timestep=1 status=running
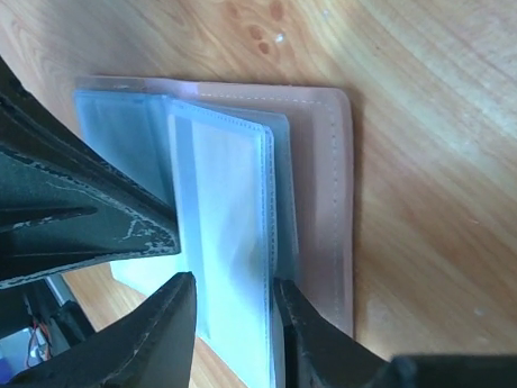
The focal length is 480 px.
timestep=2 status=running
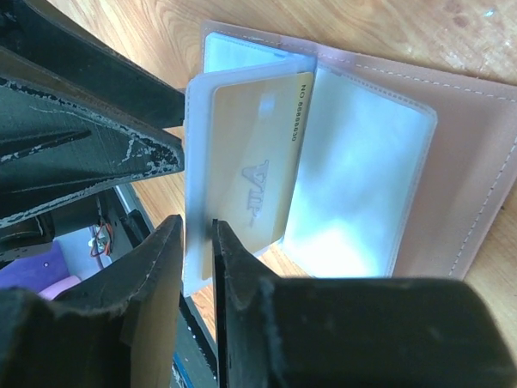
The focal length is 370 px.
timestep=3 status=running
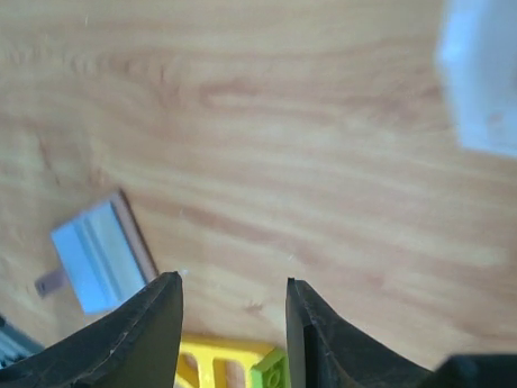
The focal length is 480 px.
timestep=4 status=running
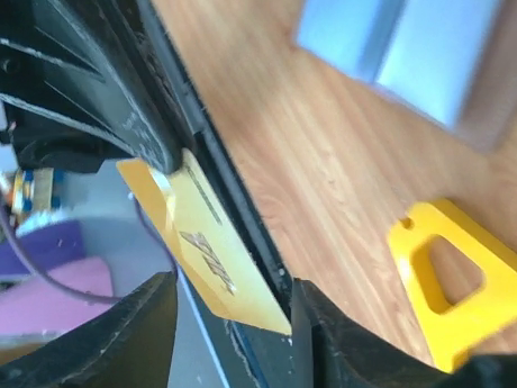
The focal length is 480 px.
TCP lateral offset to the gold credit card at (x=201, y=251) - Left 0.014m
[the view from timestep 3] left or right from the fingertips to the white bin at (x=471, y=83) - Right
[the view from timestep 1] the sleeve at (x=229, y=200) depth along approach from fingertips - 0.021m
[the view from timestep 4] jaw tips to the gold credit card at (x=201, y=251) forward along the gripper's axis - 0.031m
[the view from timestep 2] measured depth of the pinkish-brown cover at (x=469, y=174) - 0.114m
